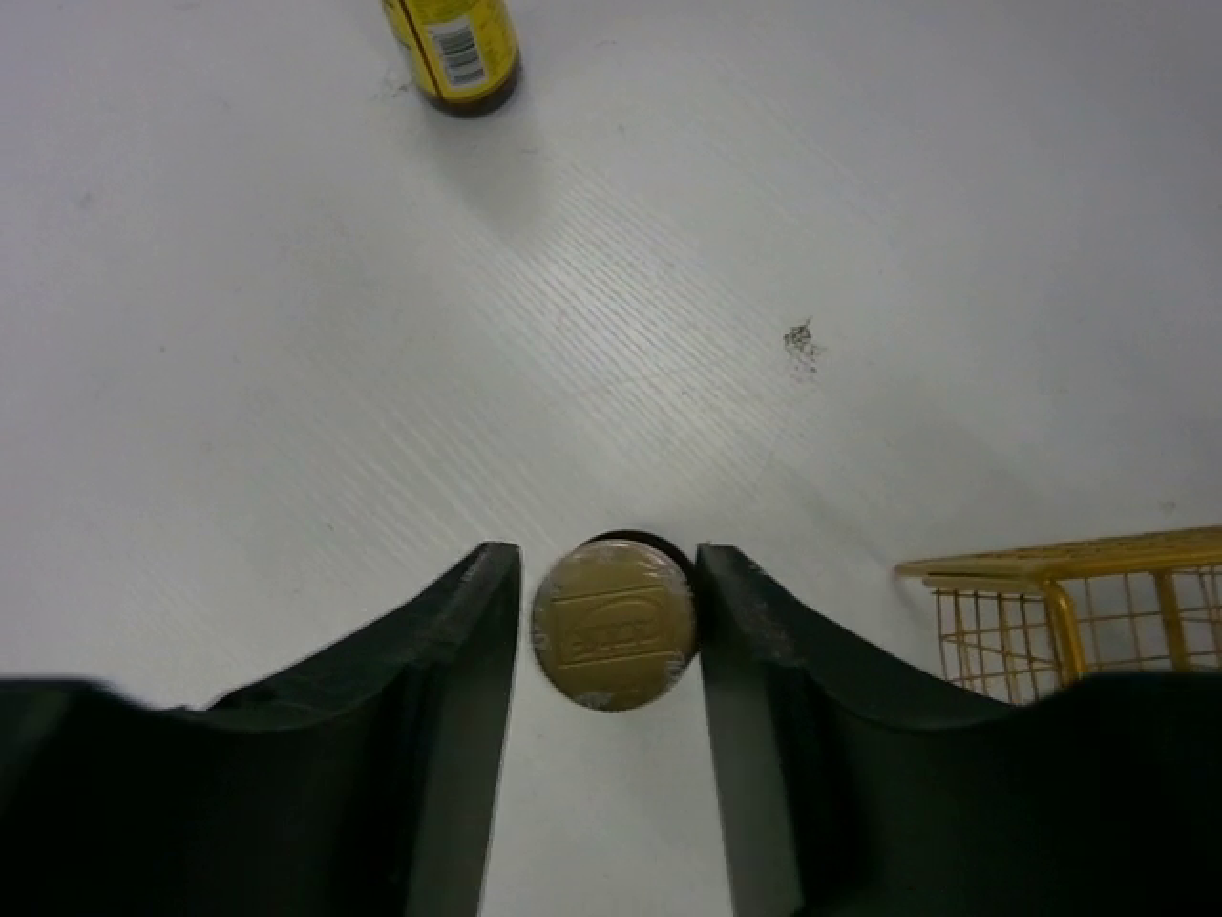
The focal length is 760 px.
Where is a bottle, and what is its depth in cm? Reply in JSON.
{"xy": [461, 42], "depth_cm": 26.1}
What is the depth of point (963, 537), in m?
0.266
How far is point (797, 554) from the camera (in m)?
0.269
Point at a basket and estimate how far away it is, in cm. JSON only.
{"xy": [1142, 629], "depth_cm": 25.4}
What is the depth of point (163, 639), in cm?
28.0
